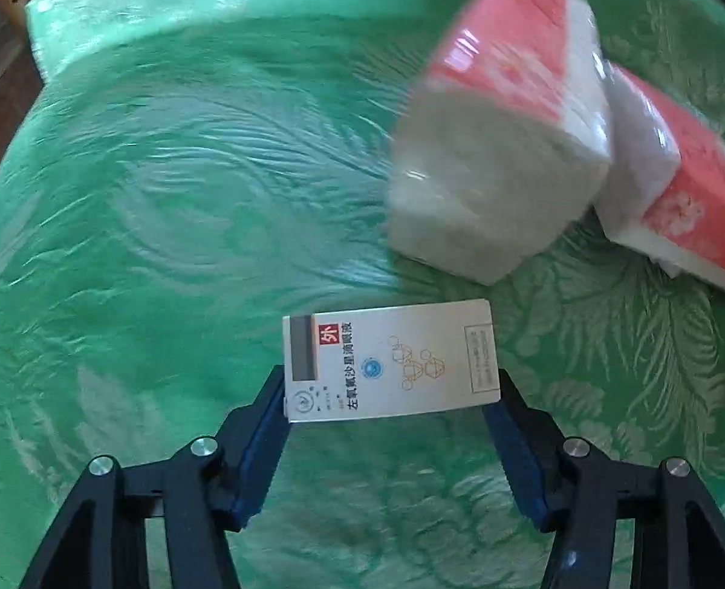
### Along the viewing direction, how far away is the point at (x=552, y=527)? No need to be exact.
6 centimetres.

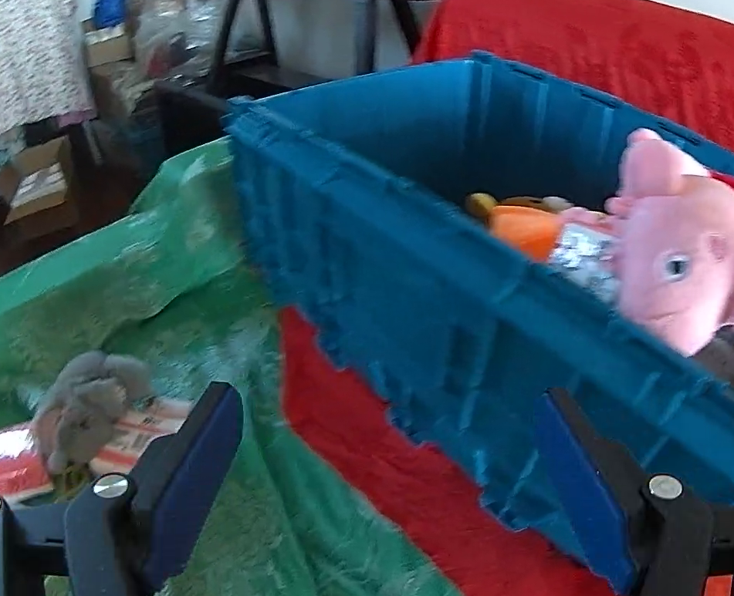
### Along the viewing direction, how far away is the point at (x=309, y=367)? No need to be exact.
58 centimetres.

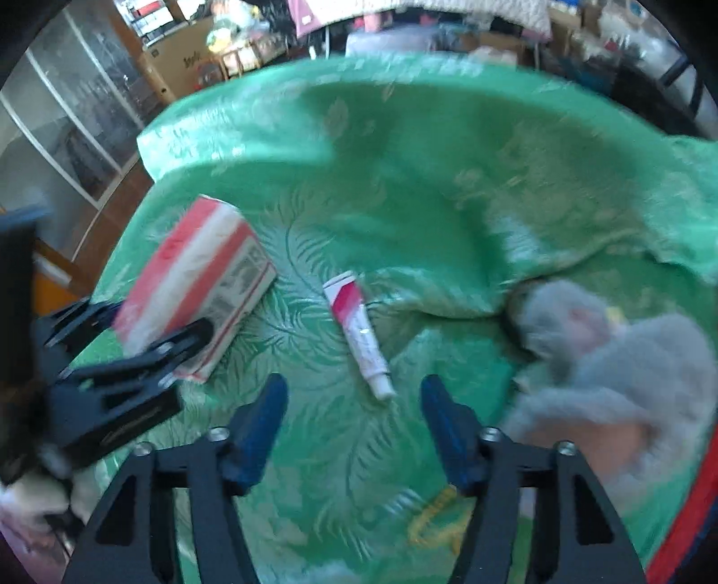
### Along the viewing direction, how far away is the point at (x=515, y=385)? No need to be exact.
15 centimetres.

